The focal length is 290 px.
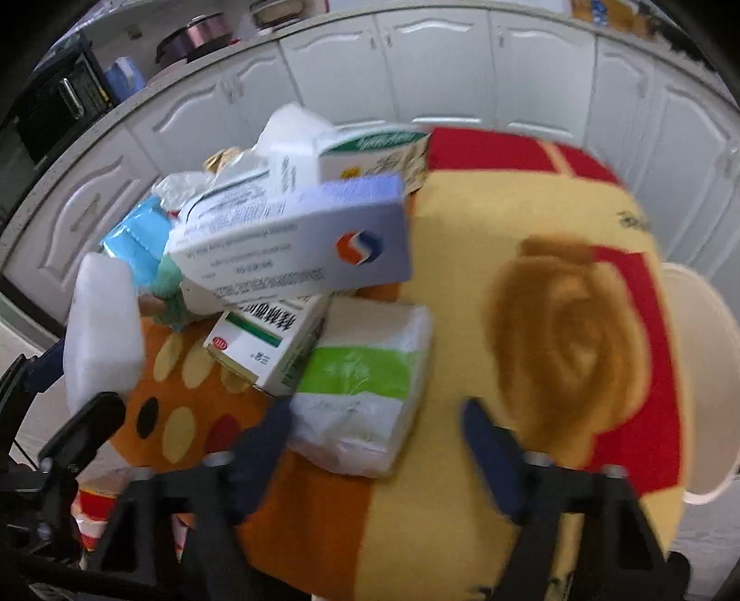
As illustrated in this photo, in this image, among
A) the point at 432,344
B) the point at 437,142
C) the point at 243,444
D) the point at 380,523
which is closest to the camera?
the point at 243,444

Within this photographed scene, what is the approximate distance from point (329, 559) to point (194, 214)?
0.657ft

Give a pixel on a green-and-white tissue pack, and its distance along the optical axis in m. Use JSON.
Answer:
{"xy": [366, 393], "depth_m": 0.108}

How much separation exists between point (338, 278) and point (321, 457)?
0.075 metres

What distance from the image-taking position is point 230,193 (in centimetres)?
15.2

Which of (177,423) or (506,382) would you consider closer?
(506,382)

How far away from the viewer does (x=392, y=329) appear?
121mm

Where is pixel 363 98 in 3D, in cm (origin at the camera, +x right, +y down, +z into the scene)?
(-4.4, -107.6, 101.5)

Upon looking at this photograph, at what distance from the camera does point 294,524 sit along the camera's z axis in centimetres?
10.6

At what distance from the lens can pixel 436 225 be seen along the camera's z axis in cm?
17.5

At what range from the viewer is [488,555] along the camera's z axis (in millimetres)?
85

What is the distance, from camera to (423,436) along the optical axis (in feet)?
0.387

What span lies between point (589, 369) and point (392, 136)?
0.162m

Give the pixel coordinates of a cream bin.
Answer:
(703, 370)

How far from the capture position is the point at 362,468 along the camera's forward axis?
10.3 cm

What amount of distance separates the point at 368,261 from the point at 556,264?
0.117 m

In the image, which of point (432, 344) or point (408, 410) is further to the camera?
point (432, 344)

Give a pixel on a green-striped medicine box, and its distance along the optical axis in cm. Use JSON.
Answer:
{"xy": [264, 342], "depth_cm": 12.4}

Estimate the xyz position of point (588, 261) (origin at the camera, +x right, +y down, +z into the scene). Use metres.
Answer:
(0.137, -0.042, 0.139)

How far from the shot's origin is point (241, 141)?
79.2 cm
